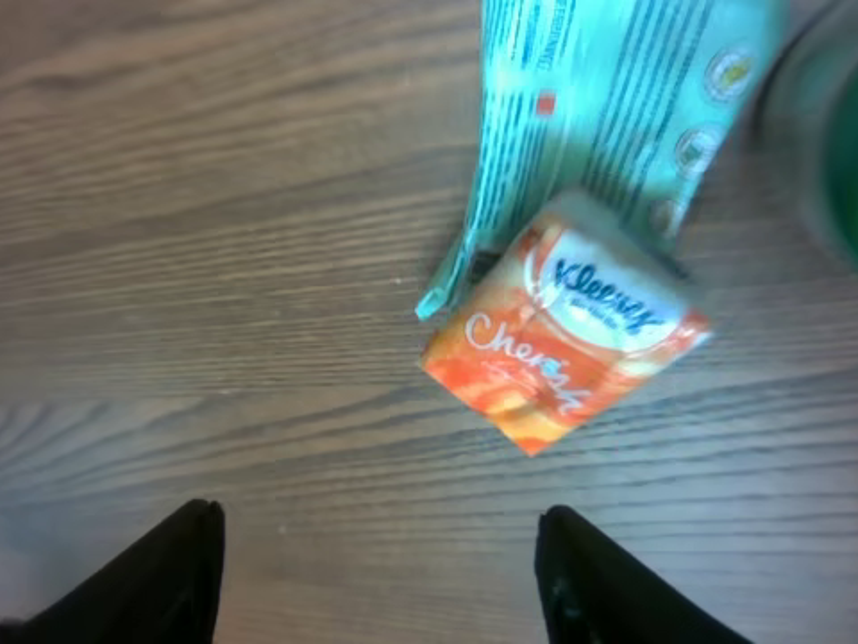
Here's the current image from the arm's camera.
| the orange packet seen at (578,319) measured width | 2.0 inches |
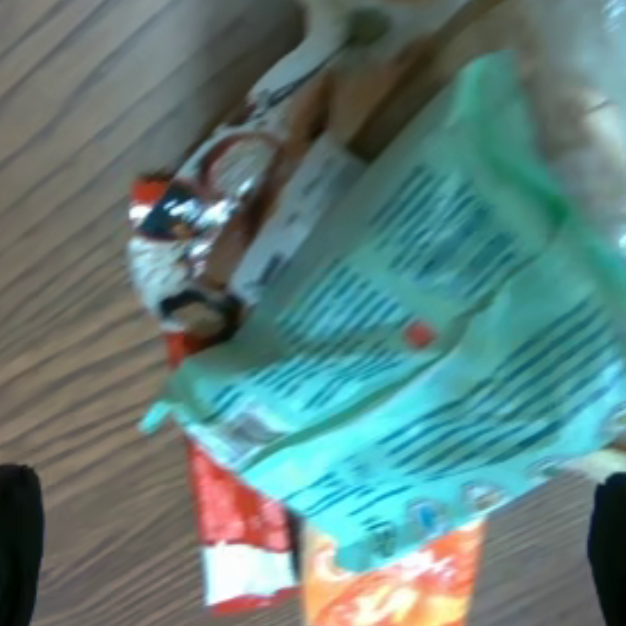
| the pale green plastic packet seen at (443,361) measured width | 2.8 inches |
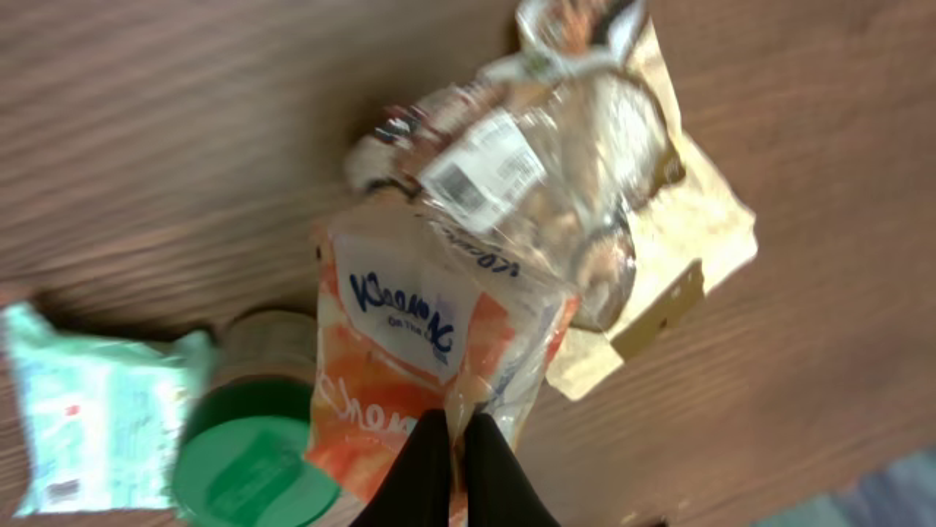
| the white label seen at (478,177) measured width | 1.8 inches |
